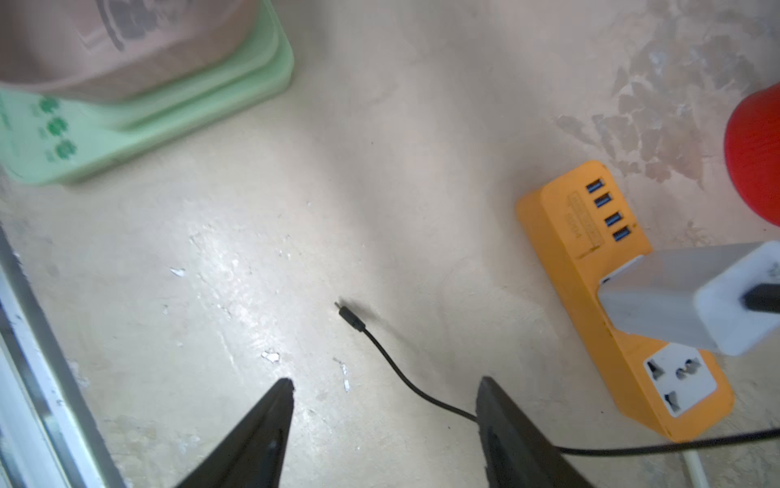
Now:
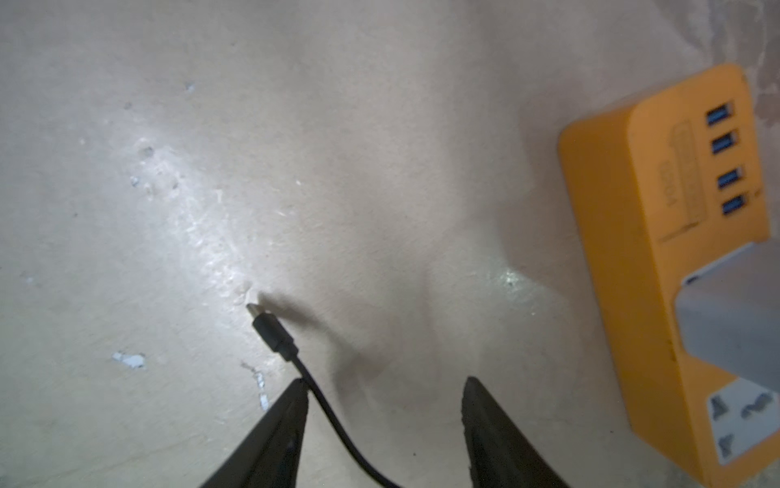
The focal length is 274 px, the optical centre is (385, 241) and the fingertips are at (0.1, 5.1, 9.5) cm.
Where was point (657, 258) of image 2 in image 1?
[578, 268]
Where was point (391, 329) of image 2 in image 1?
[424, 332]
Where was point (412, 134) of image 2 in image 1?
[425, 213]
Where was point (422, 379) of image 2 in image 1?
[449, 368]
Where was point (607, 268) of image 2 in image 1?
[559, 281]
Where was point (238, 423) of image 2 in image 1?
[331, 400]
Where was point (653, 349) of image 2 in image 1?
[600, 332]
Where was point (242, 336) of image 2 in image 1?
[334, 339]
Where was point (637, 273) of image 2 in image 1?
[573, 281]
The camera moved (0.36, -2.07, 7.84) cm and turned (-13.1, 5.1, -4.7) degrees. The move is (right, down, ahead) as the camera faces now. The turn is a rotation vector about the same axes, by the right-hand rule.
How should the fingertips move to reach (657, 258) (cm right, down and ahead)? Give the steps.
In image 1: (578, 268)
Lens distortion: small
Corrected for the turn = (578, 268) rotated by (13.1, -5.1, 4.7) degrees = (543, 219)
Disparity in x = 543 − 657 = -114 px
Pixels from centre = 543 − 385 = 158 px
Depth = (focal length × move right − pixels from centre × move ahead) ÷ disparity = (274 × 0.36 − 158 × 7.84) ÷ (-114) = (98.64 − 1238.72) ÷ (-114) = -1140.08 ÷ (-114) = 10.0 cm
Right of the camera = (x − centre x) × depth ÷ focal length = (657 − 385) × 10.0 ÷ 274 = 9.9 cm
Down from the camera = (y − centre y) × depth ÷ focal length = (258 − 241) × 10.0 ÷ 274 = 0.6 cm
From the fingertips = (right, down, depth) − fingertips = (9.9, 0.6, 10.0) − (0.1, 5.1, 9.5) = (9.8, -4.5, 0.5) cm
Would closing now pinch that exact spot? no
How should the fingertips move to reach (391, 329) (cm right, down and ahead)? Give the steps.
In image 1: (424, 332)
Lens distortion: small
Corrected for the turn = (424, 332) rotated by (13.1, -5.1, 4.7) degrees = (393, 268)
Disparity in y = 268 − 329 = -61 px
Pixels from centre = 268 − 241 = 27 px
Depth = (focal length × move down − pixels from centre × move ahead) ÷ disparity = (274 × (-2.07) − 27 × 7.84) ÷ (-61) = (-567.18 − 211.68) ÷ (-61) = -778.86 ÷ (-61) = 12.8 cm
Right of the camera ≈ 0.3 cm
Down from the camera ≈ 3.8 cm
From the fingertips = (right, down, depth) − fingertips = (0.3, 3.8, 12.8) − (0.1, 5.1, 9.5) = (0.2, -1.3, 3.3) cm
Would closing now pinch that exact spot? no
